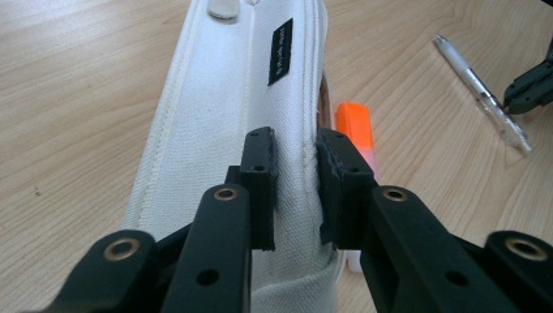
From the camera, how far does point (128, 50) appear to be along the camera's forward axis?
215 mm

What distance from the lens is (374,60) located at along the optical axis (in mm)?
270

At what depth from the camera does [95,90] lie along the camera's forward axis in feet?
0.630

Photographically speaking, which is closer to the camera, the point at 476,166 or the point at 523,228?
the point at 523,228

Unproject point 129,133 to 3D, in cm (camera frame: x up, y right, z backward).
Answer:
(1.5, -9.4, -18.1)

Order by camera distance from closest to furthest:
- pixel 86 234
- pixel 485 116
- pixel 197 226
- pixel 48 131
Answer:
pixel 197 226
pixel 86 234
pixel 48 131
pixel 485 116

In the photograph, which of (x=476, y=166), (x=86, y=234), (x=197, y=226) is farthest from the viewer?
(x=476, y=166)

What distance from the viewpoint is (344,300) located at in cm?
15.7

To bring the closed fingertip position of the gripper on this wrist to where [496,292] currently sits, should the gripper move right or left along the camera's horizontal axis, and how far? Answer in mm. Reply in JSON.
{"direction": "right", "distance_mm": 27}

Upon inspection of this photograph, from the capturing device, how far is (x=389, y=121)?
23.3 centimetres

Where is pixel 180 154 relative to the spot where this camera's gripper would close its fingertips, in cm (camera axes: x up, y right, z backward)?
(0.3, -6.9, -6.3)

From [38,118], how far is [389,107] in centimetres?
25.3

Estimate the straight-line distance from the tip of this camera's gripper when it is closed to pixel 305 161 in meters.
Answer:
0.007

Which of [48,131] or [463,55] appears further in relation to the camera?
[463,55]

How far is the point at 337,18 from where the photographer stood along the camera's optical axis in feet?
0.957

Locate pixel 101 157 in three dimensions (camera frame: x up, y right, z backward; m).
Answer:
(0.000, -0.106, -0.170)

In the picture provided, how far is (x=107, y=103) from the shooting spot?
18.9 centimetres

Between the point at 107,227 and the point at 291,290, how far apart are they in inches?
4.38

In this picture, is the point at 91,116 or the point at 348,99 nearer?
the point at 91,116

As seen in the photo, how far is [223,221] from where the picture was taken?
6.6cm

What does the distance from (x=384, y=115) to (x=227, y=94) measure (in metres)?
0.129

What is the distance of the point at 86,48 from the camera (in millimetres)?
208

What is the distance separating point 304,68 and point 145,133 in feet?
0.371

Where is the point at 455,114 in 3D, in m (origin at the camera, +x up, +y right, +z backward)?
(0.039, 0.162, -0.254)

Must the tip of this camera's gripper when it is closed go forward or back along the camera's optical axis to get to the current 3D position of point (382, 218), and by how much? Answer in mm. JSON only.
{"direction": "back", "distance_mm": 44}

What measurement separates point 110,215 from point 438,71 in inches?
12.11

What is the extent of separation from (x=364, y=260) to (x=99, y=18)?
263 mm
